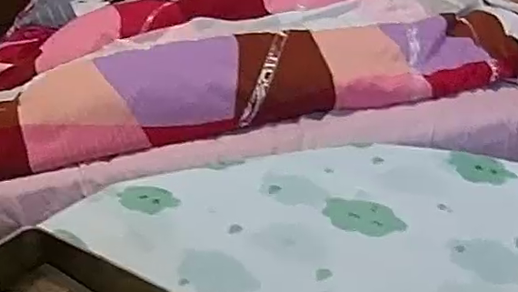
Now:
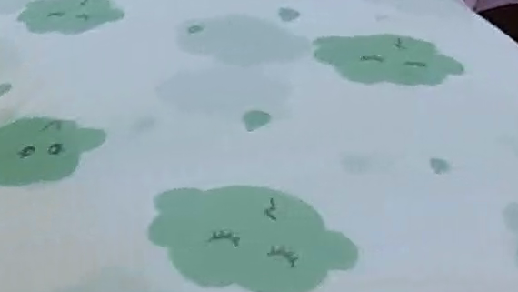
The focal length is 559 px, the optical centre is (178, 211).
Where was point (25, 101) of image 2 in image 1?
[344, 286]
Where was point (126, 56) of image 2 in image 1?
[414, 263]
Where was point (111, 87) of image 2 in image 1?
[407, 287]
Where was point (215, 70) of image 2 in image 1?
[477, 284]
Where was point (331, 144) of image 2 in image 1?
out of view
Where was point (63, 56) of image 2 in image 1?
[367, 255]
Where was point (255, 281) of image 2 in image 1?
out of view
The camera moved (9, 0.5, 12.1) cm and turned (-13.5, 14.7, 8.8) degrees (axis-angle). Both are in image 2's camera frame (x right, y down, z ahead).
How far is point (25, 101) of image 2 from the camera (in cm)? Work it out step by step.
In image 1: (344, 286)
Lens distortion: too large to triangulate
Depth by eye ≈ 26.0 cm
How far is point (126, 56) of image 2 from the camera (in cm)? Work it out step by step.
In image 1: (414, 263)
Lens distortion: too large to triangulate
Depth by eye ≈ 27.1 cm
